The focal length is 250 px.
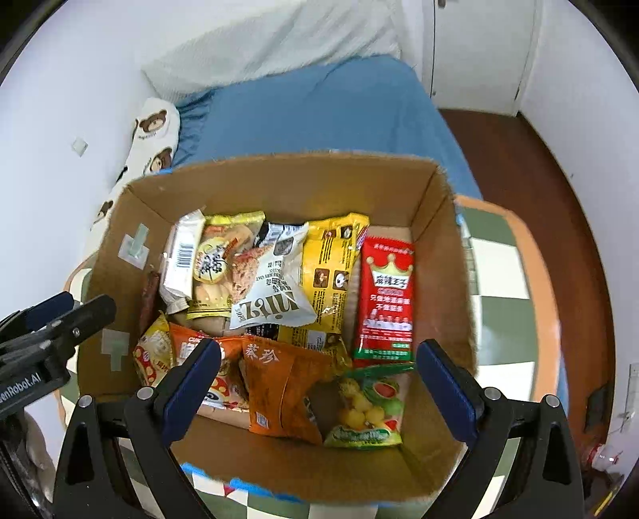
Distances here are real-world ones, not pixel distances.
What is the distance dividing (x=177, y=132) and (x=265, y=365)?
1315 mm

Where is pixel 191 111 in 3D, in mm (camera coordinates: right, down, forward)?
(-738, -918, 1057)

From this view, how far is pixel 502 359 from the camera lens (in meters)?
0.199

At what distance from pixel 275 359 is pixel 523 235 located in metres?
0.350

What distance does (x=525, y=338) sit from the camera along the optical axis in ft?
0.646

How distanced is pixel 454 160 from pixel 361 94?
0.506 metres

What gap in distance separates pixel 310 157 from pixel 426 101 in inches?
37.50

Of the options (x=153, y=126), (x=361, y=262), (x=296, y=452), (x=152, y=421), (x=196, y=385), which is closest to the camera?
(x=152, y=421)

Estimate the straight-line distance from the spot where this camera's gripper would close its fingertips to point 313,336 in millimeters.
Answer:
79

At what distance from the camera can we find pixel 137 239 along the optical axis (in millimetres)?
241

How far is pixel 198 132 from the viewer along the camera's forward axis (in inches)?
38.15

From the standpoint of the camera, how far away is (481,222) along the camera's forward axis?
0.273 metres

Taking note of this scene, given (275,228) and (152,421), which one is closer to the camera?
(152,421)

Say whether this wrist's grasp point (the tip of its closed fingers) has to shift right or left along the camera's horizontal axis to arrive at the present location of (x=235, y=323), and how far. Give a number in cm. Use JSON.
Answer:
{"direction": "left", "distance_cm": 7.4}

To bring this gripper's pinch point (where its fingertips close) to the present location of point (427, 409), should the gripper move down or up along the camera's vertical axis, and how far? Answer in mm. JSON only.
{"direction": "down", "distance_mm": 70}

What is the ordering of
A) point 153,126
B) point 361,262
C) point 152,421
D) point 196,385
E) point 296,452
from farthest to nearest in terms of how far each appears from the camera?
point 153,126, point 361,262, point 296,452, point 196,385, point 152,421

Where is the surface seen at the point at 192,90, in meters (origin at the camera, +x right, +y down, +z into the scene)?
(-0.798, -1.134, 1.078)

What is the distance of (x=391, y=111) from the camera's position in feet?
2.525

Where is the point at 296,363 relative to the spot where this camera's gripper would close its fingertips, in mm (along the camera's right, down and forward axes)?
(-21, 38, 64)

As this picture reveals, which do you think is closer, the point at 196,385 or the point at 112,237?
the point at 196,385

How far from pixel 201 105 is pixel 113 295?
136.8cm

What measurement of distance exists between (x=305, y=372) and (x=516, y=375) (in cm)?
22.7

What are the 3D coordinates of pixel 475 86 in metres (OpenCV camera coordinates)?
(1.105, -1.330, 1.119)

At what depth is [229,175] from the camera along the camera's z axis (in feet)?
0.698

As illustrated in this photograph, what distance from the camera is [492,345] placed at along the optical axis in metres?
0.207

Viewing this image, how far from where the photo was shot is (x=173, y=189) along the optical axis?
22.7 cm

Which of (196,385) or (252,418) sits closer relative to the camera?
(196,385)
